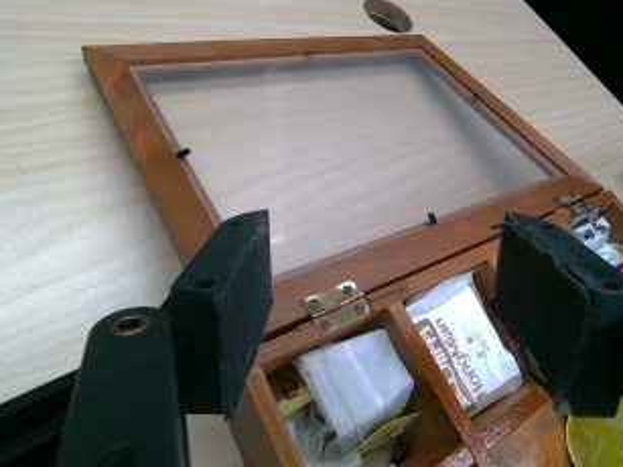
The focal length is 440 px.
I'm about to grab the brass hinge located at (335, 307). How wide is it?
1.5 cm.
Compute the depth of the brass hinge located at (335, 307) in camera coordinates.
16.8 cm.
